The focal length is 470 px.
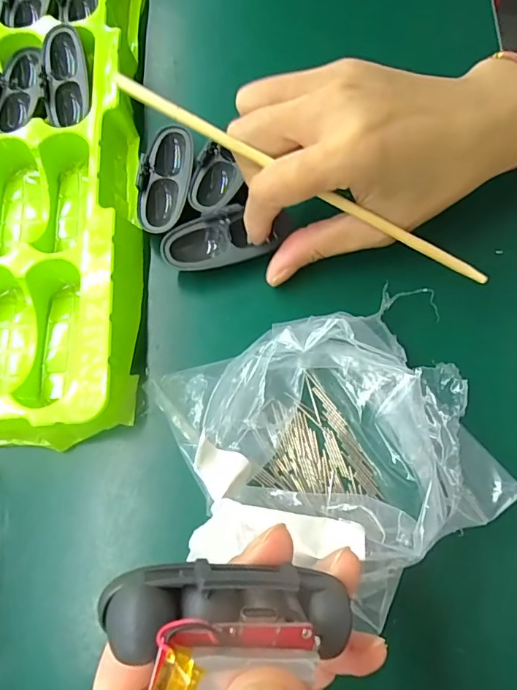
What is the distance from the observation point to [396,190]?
0.205 meters

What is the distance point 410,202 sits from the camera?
211 millimetres

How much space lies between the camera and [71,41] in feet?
0.878

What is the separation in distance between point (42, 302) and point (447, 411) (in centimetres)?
19.9

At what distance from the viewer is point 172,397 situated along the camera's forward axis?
0.759 feet

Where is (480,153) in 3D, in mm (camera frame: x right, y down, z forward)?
(98, -84, 208)

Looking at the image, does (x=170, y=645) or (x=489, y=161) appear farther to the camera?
(x=489, y=161)

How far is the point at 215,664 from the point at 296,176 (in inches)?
6.71

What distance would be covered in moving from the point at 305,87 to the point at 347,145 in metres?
0.044

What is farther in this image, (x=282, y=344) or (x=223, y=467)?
(x=282, y=344)

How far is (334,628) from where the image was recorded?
0.119 m

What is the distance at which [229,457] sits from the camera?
195mm

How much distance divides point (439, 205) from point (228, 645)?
198mm

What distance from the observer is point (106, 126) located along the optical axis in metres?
0.254

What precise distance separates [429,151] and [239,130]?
0.271ft

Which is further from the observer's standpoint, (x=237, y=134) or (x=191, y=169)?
(x=191, y=169)

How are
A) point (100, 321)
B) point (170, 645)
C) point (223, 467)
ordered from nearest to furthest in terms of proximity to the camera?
point (170, 645), point (223, 467), point (100, 321)

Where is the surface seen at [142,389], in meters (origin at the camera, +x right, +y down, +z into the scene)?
(-0.057, 0.022, 0.232)

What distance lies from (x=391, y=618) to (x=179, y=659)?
14.1 cm

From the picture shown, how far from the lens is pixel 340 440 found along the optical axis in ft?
0.744

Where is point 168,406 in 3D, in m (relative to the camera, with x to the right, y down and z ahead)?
(-0.044, 0.030, 0.230)

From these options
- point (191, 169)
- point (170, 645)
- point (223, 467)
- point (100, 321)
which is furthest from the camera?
point (191, 169)

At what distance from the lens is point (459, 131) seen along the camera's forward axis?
19.9 centimetres
